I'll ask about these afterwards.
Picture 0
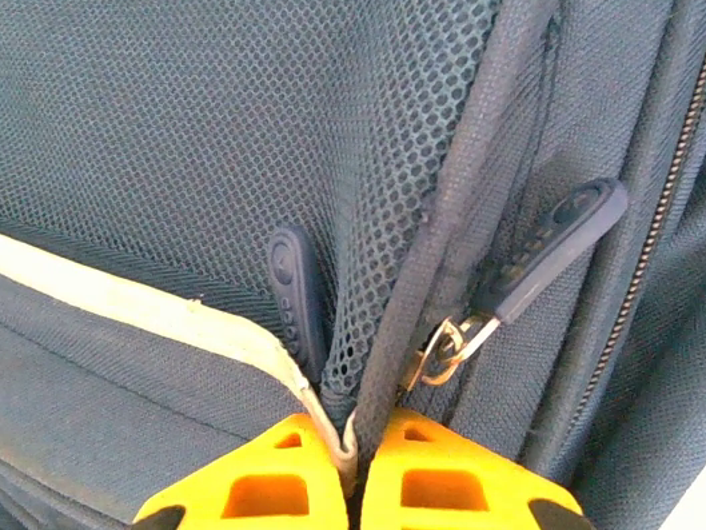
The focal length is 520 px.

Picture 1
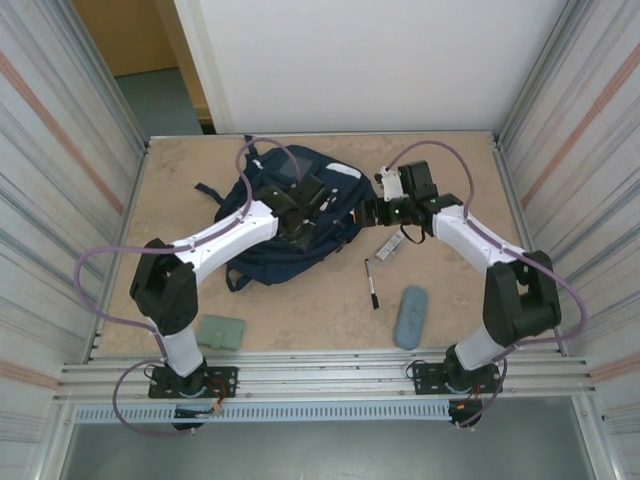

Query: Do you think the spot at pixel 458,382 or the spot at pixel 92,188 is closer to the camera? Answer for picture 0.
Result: the spot at pixel 458,382
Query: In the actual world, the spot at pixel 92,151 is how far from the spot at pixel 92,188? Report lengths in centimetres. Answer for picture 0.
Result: 1.1 cm
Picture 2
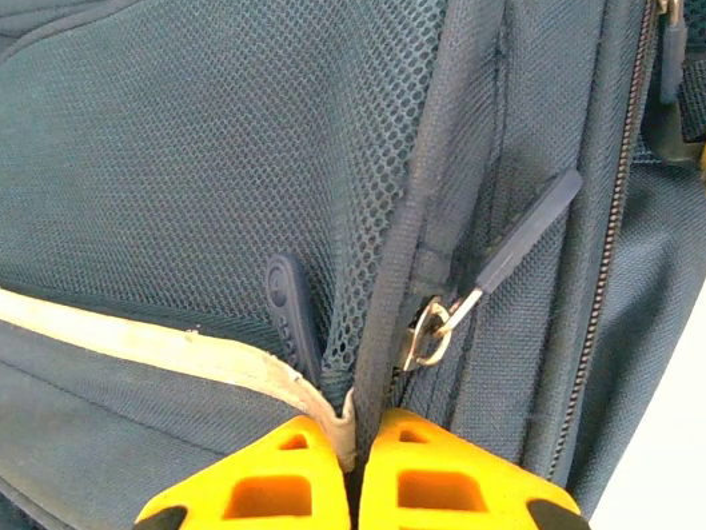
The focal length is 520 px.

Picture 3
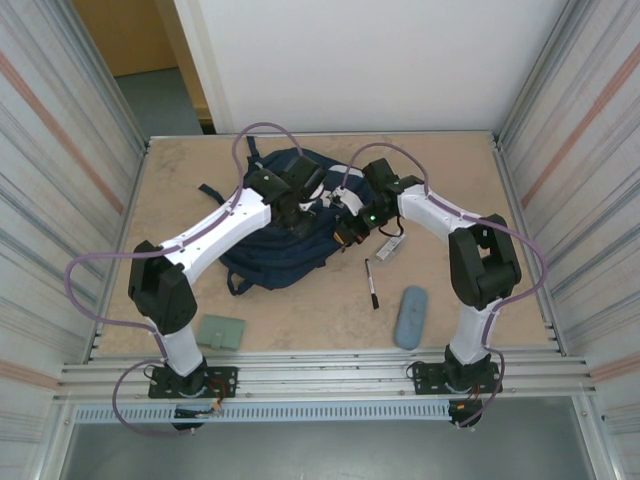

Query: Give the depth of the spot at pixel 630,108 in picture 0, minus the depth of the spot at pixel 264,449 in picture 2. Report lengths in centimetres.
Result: 2.4 cm
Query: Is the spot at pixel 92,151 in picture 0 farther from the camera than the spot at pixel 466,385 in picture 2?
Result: yes
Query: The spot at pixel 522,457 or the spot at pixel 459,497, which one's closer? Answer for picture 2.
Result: the spot at pixel 459,497
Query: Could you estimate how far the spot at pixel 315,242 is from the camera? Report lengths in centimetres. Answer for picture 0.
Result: 10.7 cm
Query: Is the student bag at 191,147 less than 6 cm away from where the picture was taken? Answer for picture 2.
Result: no
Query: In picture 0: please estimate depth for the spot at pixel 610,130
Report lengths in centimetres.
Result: 10.1 cm
